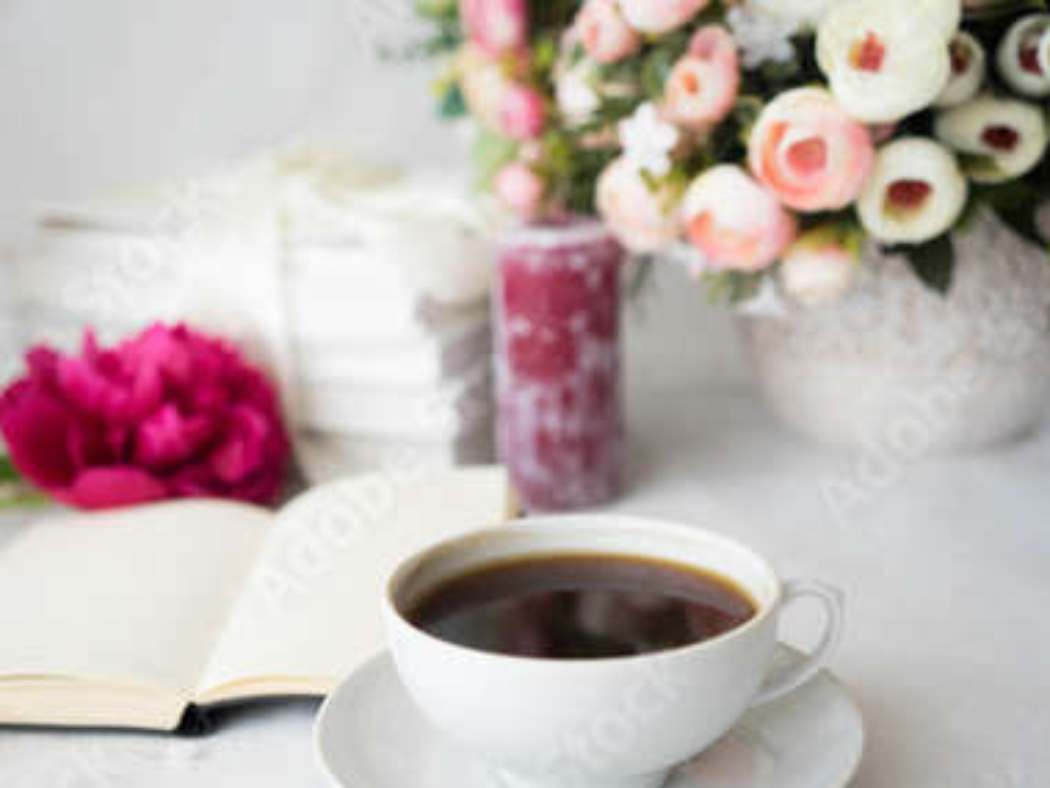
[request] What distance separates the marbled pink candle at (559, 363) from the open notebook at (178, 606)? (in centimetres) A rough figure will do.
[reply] 21 centimetres
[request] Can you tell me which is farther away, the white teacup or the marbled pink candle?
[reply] The marbled pink candle
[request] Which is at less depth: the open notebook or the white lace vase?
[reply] The open notebook
